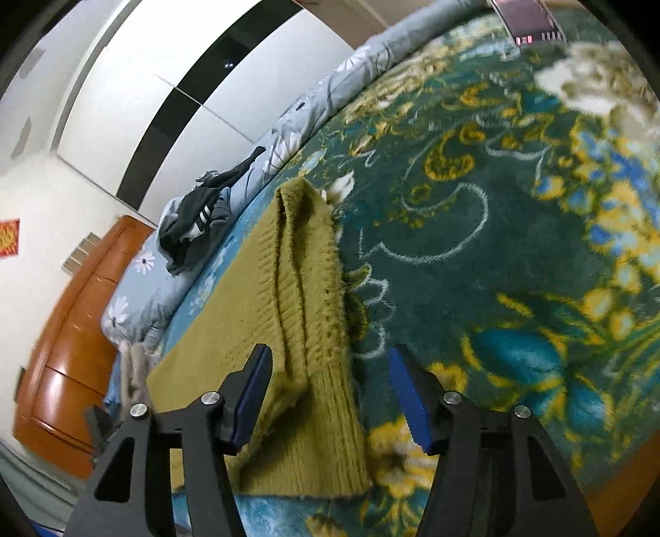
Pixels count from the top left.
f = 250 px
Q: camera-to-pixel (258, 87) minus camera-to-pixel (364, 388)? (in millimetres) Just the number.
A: 1202
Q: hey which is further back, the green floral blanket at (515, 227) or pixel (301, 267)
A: pixel (301, 267)
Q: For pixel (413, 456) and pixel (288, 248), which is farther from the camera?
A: pixel (288, 248)
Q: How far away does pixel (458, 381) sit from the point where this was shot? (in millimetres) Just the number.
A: 94
